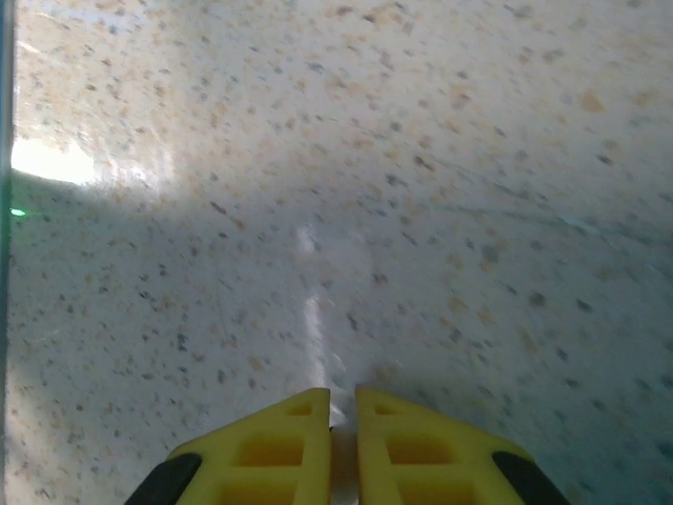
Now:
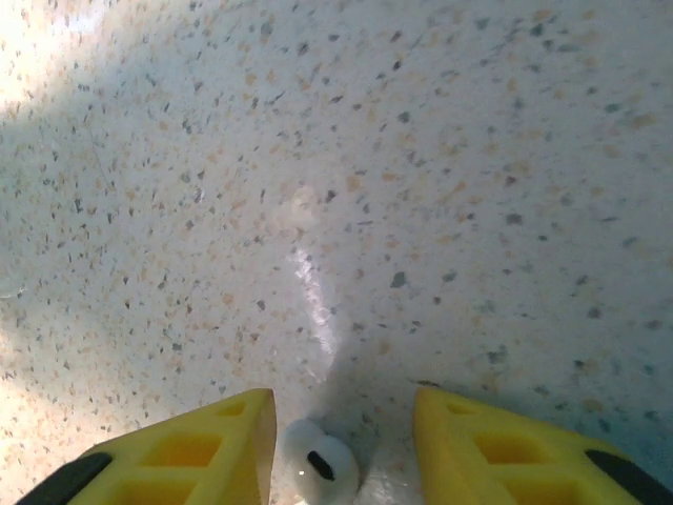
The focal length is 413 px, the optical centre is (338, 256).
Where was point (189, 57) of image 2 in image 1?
[374, 239]
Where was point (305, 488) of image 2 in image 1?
out of view
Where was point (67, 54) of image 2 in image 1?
[205, 159]
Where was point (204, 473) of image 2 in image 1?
on the gripper
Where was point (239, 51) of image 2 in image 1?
[446, 263]
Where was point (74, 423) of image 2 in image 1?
out of view
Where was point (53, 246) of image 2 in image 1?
[136, 373]
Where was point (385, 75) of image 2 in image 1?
[649, 386]
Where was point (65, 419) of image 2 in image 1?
out of view
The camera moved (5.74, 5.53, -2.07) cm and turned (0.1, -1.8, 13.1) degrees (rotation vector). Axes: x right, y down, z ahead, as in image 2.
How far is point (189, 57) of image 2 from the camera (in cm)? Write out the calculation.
In image 1: (374, 239)
Lens distortion: small
Corrected for the turn = (374, 239) rotated by (-0.1, 1.8, -13.1) degrees = (382, 230)
Parallax in x = 382 - 189 = 193 px
Pixels from centre = 382 - 338 = 44 px
Depth = (focal length · move right - pixels from centre · move ahead) / parallax = (413 · 5.74 - 44 · (-2.07)) / 193 = (2370.62 - (-91.08)) / 193 = 2461.7 / 193 = 12.8 cm
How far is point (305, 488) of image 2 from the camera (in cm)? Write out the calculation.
In image 1: out of view, so can't triangulate
Depth ≈ 10.0 cm
